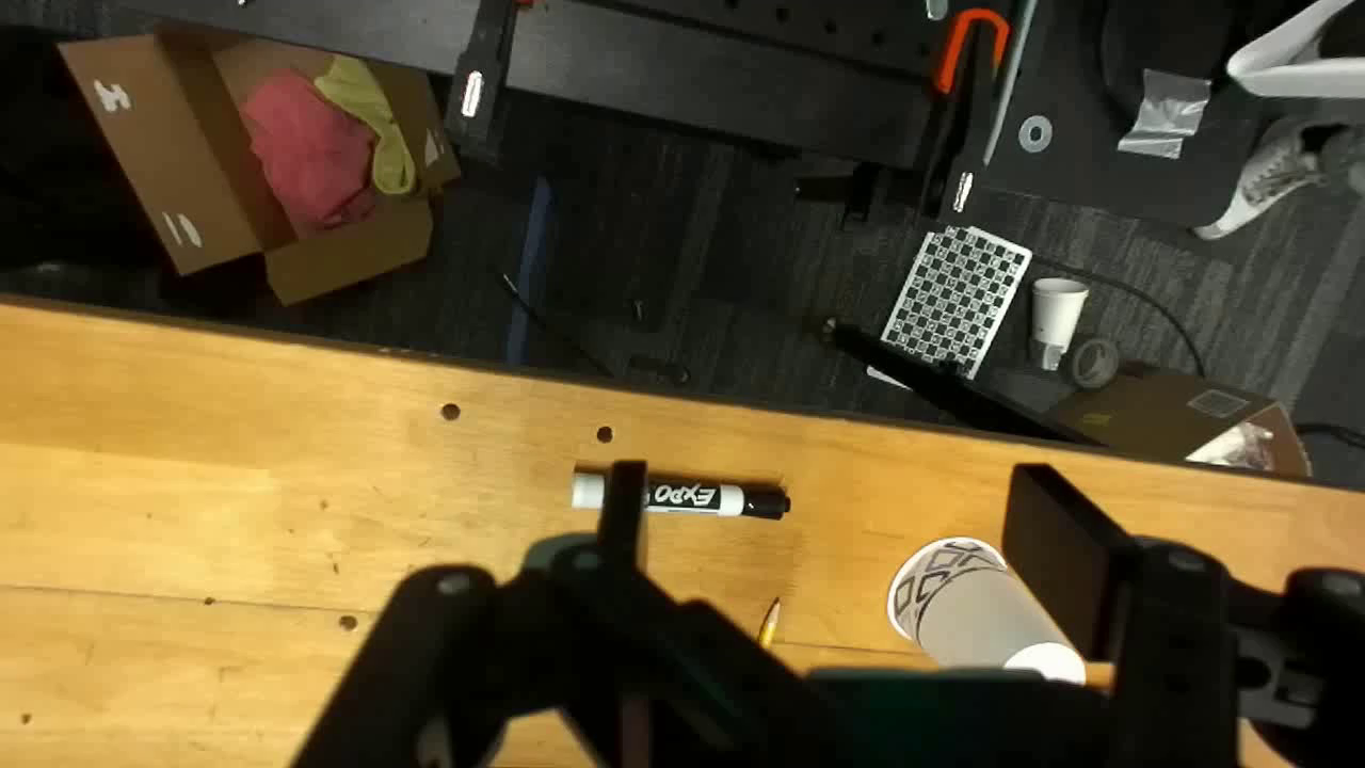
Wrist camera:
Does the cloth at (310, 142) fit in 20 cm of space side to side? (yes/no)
yes
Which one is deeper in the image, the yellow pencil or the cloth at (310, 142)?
cloth
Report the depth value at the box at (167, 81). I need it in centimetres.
90.9
